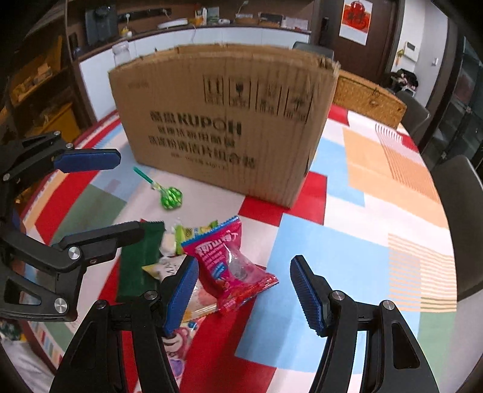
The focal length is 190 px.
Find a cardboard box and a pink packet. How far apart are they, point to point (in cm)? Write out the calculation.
Cardboard box: at (235, 118), depth ≈ 13.6 cm
Pink packet: at (240, 280), depth ≈ 14.4 cm
Gap across the image ≈ 13.0 cm
Depth gap = 14.4 - 13.6 = 0.8 cm
Total distance = √(gap across the image² + depth gap²) = √(13.0² + 0.8²) = 13.0 cm
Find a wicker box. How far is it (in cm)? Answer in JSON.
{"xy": [358, 94], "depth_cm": 36.4}
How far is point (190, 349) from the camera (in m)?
0.123
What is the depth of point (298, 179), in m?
0.166
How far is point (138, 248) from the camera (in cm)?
16.6
